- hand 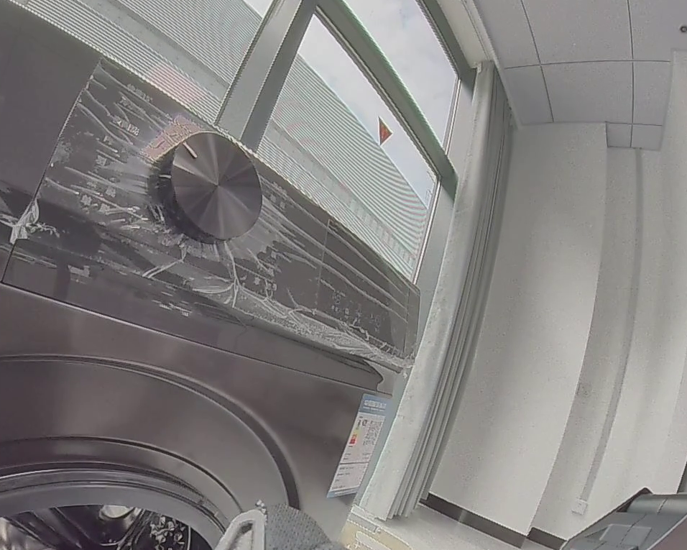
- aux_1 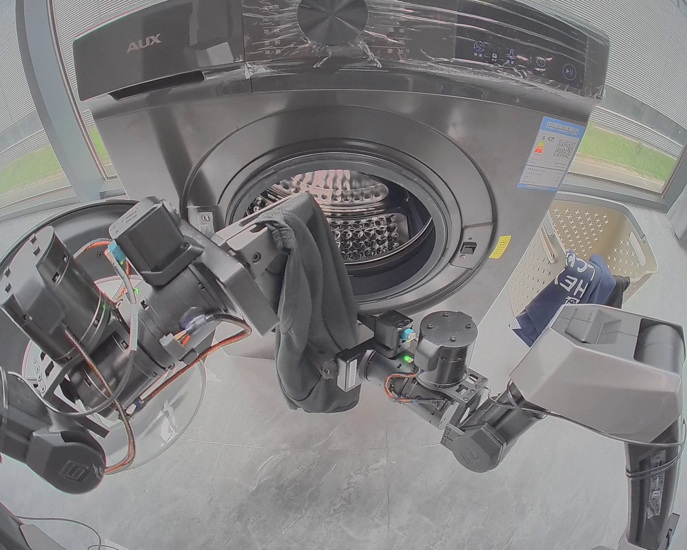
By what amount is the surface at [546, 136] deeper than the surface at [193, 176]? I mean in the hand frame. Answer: 2.55 meters.
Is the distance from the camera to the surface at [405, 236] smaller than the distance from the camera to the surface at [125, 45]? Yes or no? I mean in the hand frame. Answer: no
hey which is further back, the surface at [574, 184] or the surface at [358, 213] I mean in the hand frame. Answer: The surface at [574, 184].
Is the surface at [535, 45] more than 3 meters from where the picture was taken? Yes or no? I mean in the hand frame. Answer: no
